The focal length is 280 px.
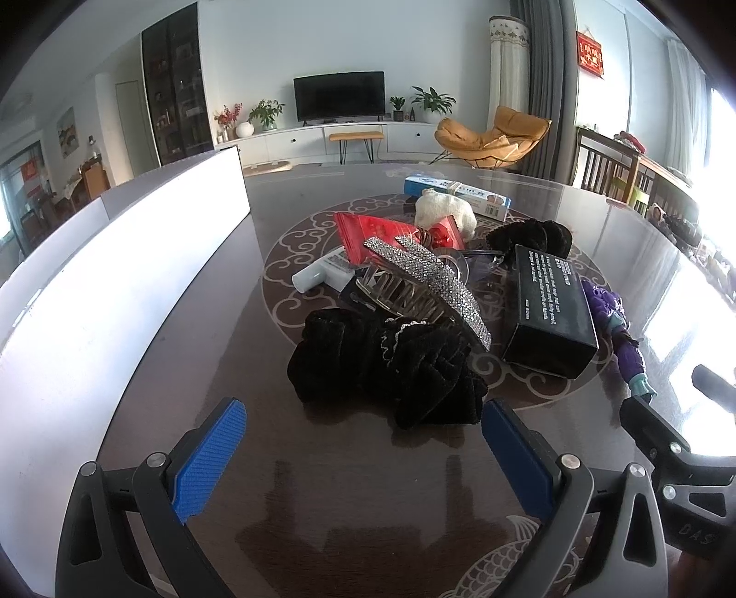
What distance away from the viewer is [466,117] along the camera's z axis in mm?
2204

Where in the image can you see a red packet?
(368, 229)

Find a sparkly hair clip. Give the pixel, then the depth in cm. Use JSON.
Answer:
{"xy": [428, 280], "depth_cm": 14.4}

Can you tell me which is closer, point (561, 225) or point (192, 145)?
point (561, 225)

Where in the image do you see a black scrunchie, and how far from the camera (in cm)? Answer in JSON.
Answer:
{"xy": [386, 362], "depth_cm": 13.4}

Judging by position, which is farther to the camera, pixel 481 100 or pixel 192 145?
pixel 192 145

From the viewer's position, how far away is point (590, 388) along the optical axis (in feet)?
0.462

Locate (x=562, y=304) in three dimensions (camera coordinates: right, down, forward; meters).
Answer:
(0.129, -0.009, 0.149)

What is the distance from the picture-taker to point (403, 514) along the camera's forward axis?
4.19 inches

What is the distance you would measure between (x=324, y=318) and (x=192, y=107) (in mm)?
3520

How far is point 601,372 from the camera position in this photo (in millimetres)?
148

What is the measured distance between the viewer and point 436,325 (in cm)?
13.9

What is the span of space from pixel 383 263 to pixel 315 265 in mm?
83

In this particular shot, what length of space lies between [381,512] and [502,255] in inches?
8.69

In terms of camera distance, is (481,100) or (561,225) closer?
(561,225)

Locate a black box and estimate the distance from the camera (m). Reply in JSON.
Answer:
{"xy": [547, 312], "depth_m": 0.144}

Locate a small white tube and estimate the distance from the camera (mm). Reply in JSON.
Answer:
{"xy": [317, 274], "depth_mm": 216}

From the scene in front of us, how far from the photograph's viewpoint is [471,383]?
0.123 meters

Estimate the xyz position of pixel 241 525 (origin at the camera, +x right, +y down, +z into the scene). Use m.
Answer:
(-0.058, 0.100, 0.101)

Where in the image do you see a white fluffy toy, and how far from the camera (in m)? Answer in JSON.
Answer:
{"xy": [448, 209], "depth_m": 0.246}

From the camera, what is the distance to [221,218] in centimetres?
28.6

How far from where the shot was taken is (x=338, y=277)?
0.208 meters

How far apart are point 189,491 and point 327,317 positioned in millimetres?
102
